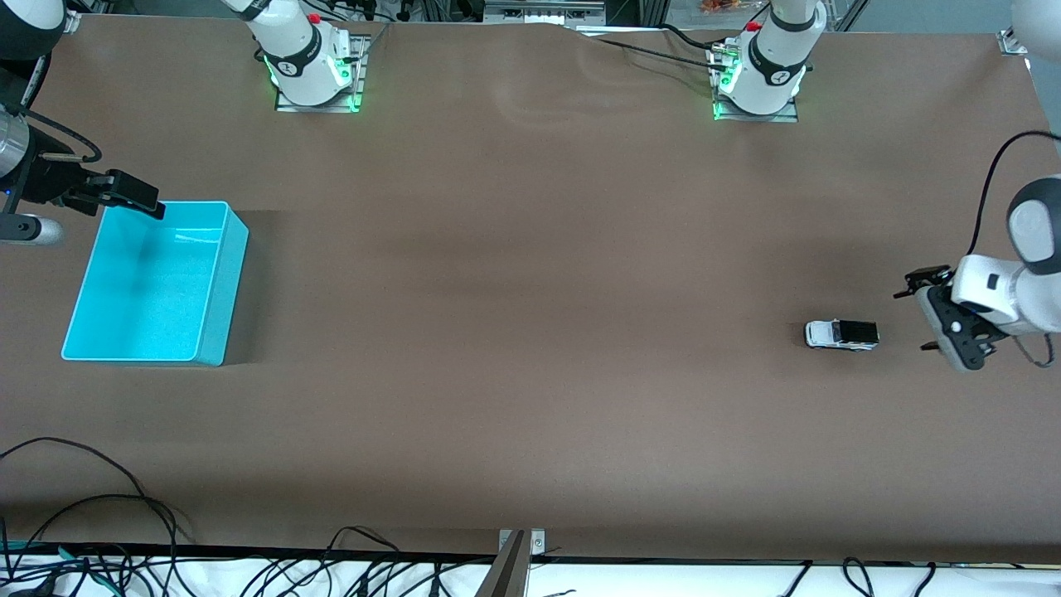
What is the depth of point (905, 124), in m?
1.239
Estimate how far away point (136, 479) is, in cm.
98.9
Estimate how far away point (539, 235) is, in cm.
114.8
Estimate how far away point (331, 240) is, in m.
1.149
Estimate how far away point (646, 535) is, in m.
0.964
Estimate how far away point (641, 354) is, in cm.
106.9
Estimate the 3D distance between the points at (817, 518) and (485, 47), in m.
1.216
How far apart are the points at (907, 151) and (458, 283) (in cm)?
103.9
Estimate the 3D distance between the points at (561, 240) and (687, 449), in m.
0.486
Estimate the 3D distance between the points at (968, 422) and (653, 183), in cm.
76.2
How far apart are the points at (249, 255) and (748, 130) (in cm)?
112.8
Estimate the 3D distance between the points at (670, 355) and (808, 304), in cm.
30.8
